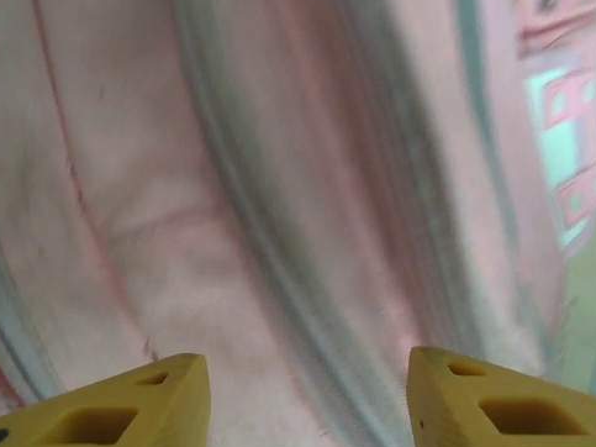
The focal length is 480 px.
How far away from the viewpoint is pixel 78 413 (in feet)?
0.237

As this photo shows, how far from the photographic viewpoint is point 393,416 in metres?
0.215

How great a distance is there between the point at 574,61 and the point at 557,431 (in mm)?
267

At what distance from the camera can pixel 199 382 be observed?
8.6 centimetres

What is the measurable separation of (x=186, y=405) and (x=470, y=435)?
4.2 cm

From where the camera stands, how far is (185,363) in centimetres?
8.6

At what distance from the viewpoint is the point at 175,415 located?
0.072m

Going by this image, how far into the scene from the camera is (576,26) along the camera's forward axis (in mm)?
275

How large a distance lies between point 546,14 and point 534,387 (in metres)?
0.246

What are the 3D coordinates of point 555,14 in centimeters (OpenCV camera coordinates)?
(14.4, -11.7, 25.9)

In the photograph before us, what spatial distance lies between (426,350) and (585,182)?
25.2 centimetres

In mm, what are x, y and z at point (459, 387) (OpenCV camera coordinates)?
(25, 25, 75)

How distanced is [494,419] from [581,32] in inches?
11.25

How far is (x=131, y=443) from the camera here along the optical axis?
2.49 inches

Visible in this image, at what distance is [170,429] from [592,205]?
0.322m

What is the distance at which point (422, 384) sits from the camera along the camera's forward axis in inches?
3.23

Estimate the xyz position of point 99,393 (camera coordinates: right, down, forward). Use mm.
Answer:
(-31, 26, 77)

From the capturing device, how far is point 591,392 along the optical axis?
759 millimetres
